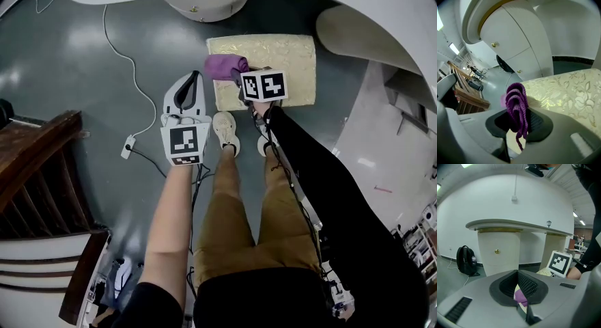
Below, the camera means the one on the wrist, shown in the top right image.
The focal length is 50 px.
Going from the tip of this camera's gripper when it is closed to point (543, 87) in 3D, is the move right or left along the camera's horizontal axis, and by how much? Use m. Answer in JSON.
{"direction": "right", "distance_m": 0.074}

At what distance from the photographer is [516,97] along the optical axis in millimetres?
71

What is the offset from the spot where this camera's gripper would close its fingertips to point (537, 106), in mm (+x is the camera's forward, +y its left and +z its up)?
(2, -52, -8)

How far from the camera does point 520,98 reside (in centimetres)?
7.4

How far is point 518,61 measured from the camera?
27.6 centimetres

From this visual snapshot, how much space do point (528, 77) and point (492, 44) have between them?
13.02 inches

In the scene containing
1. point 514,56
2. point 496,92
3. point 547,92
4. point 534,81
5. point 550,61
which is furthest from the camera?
point 496,92

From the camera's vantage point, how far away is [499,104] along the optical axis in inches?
32.80

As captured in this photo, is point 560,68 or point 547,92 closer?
point 547,92

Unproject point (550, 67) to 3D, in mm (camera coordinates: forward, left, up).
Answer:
(351, -263, 121)

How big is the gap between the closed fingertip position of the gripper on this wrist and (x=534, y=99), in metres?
0.052

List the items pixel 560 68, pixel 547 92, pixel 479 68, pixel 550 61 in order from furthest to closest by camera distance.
pixel 479 68 → pixel 560 68 → pixel 550 61 → pixel 547 92

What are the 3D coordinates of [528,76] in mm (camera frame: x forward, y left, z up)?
(379, -78, 42)

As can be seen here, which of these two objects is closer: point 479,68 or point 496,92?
point 496,92

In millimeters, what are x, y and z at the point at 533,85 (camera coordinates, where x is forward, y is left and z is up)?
(147, -46, -11)

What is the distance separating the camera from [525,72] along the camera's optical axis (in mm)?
342

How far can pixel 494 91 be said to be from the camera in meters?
1.185

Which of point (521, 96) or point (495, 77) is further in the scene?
point (495, 77)

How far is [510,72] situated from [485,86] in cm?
153.1

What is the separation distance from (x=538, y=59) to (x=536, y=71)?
0.291 ft

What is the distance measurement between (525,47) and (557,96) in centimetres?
23.1

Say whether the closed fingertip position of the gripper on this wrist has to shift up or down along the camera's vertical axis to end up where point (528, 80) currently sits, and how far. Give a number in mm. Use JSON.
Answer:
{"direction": "up", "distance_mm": 56}

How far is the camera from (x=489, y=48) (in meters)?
1.130

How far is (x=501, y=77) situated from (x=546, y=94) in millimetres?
1331

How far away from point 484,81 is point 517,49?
9.305ft

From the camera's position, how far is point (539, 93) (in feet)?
0.402

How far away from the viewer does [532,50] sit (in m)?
0.216
